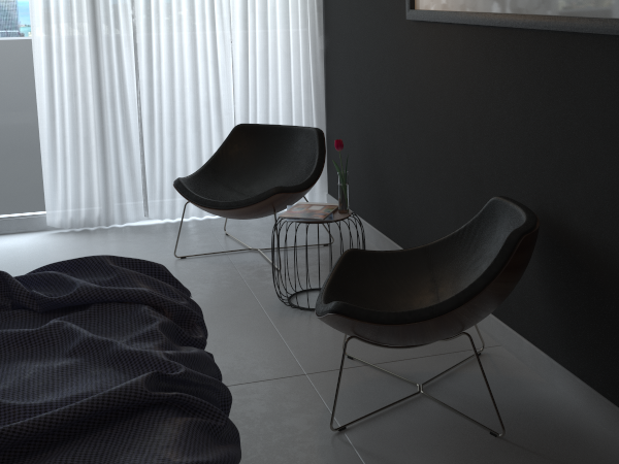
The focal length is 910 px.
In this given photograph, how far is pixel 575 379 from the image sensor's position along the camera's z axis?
129 inches

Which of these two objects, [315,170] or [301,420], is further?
[315,170]

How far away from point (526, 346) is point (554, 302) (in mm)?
311

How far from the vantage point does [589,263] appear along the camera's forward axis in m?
3.12

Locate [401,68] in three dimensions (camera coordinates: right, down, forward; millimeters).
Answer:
(481, -852, 4684)

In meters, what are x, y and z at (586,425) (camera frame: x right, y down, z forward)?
(0.95, 0.66, 3.15)

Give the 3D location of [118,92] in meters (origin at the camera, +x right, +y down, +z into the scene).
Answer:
(-1.21, -0.89, 5.80)

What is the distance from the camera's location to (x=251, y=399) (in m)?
3.45

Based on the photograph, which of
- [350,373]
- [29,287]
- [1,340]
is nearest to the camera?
[1,340]

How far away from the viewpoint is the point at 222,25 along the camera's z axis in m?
5.83

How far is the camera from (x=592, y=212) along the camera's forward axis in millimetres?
3064

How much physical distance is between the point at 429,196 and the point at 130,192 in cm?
227

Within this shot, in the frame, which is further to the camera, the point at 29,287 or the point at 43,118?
the point at 43,118

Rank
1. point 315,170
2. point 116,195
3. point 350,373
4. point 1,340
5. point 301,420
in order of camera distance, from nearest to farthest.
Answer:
point 1,340 < point 301,420 < point 350,373 < point 315,170 < point 116,195

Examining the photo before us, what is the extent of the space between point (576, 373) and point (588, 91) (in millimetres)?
1028

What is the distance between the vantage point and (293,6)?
19.5 ft

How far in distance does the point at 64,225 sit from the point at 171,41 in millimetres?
1348

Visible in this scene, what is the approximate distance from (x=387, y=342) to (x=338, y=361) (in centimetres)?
65

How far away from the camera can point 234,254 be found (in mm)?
5297

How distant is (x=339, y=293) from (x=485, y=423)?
28.3 inches

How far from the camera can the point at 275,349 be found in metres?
3.91

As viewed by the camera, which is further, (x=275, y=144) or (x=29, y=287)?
(x=275, y=144)

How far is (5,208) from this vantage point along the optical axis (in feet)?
19.4
